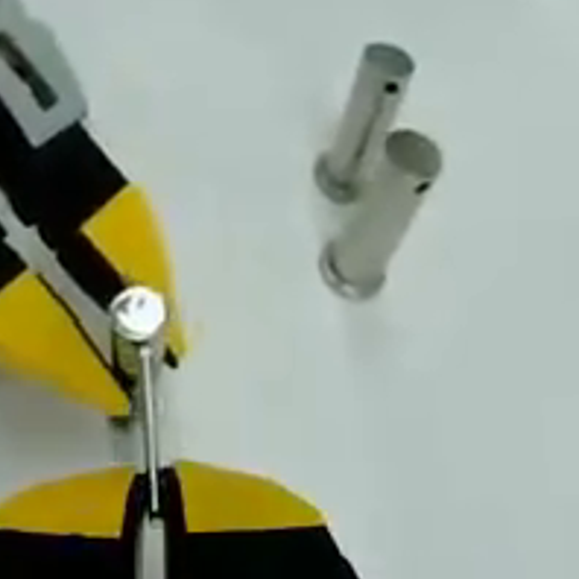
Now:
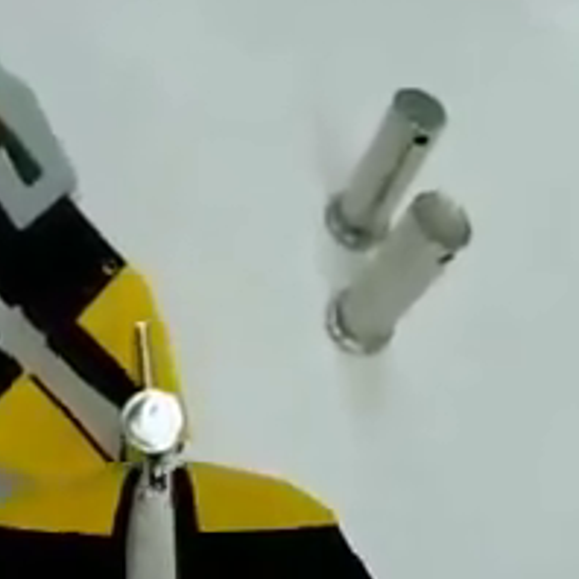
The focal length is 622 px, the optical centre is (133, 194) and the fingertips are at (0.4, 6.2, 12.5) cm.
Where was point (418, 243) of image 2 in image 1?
[395, 176]
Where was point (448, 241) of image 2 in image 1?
[423, 171]
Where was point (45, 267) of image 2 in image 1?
[55, 182]
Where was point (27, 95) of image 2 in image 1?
[48, 34]
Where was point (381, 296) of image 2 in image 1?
[370, 242]
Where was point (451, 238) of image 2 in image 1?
[425, 168]
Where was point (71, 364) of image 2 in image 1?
[72, 271]
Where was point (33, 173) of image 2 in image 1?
[50, 101]
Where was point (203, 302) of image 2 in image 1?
[205, 258]
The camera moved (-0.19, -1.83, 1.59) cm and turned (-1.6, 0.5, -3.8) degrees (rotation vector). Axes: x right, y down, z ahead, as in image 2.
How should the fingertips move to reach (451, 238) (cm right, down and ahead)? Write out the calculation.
In image 1: (425, 168)
Lens distortion: significant, but it mostly cancels in the depth
Without the rotation = (425, 168) rotated by (1.6, -0.5, 3.8) degrees = (420, 170)
Disparity in y = 170 - 238 = -68 px
Pixels from centre = 170 - 194 = -24 px
Depth = (focal length * move down - pixels from centre * move ahead) / disparity = (622 * (-1.83) - (-24) * 1.59) / (-68) = (-1138.26 - (-38.16)) / (-68) = -1100.1 / (-68) = 16.2 cm
Right of the camera: about 9.1 cm
Down from the camera: about 1.3 cm
Offset = (right, down, depth) - fingertips = (9.1, 1.3, 16.2) - (0.4, 6.2, 12.5) = (8.7, -4.9, 3.7) cm
Would closing now pinch that exact spot? no
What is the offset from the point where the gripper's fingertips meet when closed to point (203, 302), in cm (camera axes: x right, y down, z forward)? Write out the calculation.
In image 1: (205, 258)
Lens distortion: small
Without the rotation = (205, 258) rotated by (1.6, -0.5, 3.8) degrees = (196, 245)
Disparity in y = 245 - 302 = -57 px
Pixels from centre = 245 - 194 = 51 px
Depth = (focal length * move down - pixels from centre * move ahead) / disparity = (622 * (-1.83) - 51 * 1.59) / (-57) = (-1138.26 - 81.09) / (-57) = -1219.35 / (-57) = 21.4 cm
Right of the camera = (x - centre x) * depth / focal length = (203 - 133) * 21.4 / 622 = 2.4 cm
Down from the camera = (y - centre y) * depth / focal length = (302 - 194) * 21.4 / 622 = 3.7 cm
Offset = (right, down, depth) - fingertips = (2.4, 3.7, 21.4) - (0.4, 6.2, 12.5) = (2.0, -2.5, 8.9) cm
Would closing now pinch that exact spot? no
